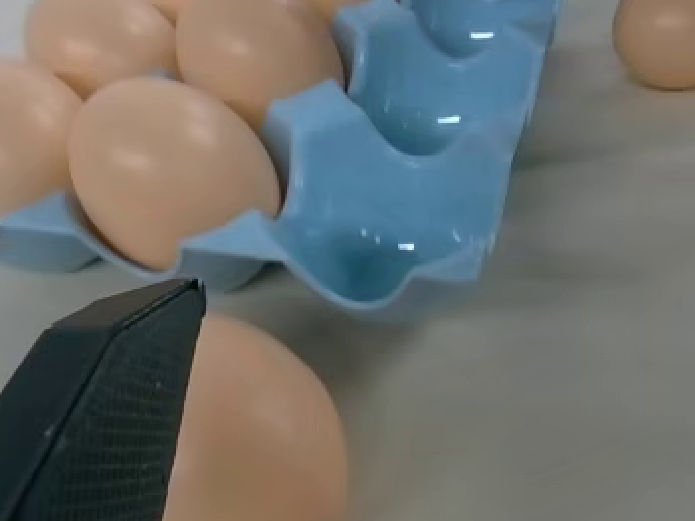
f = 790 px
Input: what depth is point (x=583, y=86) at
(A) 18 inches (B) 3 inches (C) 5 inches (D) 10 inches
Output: (D) 10 inches
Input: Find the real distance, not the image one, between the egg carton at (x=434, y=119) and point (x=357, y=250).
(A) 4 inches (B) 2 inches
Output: (B) 2 inches
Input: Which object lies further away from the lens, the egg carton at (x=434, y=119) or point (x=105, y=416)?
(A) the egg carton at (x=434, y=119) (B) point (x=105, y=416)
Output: (A) the egg carton at (x=434, y=119)
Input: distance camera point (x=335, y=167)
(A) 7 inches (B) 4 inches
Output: (A) 7 inches
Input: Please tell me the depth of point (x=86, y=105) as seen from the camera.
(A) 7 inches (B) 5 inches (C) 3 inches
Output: (A) 7 inches
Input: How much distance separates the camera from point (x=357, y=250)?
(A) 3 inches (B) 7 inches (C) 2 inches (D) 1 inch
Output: (B) 7 inches
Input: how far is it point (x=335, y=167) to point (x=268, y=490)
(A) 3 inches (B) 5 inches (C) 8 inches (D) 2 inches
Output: (A) 3 inches
